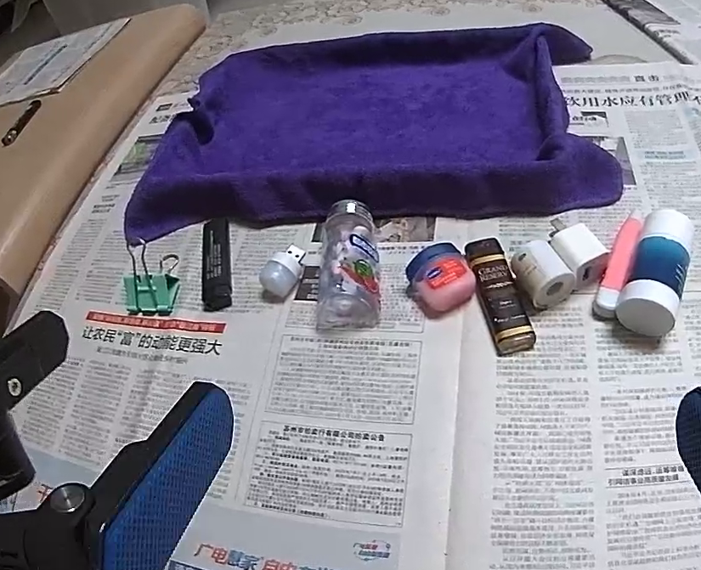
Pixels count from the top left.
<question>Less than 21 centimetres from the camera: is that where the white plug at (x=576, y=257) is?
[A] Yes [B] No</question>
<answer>[B]</answer>
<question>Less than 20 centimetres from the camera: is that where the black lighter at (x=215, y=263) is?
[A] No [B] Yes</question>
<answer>[A]</answer>
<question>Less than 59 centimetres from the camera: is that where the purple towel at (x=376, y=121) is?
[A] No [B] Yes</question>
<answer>[B]</answer>
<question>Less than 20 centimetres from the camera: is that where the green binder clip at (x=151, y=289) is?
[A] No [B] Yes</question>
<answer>[A]</answer>
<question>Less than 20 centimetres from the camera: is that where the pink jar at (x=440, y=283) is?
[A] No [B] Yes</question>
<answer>[A]</answer>
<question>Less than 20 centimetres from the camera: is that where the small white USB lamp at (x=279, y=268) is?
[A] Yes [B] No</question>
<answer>[B]</answer>
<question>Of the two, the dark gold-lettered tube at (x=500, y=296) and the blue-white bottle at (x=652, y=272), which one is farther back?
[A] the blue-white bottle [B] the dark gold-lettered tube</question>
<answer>[B]</answer>
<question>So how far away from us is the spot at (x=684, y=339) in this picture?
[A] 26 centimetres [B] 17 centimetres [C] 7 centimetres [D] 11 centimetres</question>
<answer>[A]</answer>
